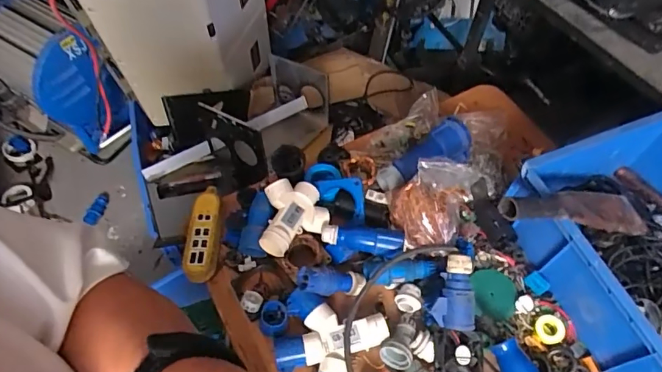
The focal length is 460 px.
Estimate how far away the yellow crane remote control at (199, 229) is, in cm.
88.2
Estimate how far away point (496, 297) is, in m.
0.822
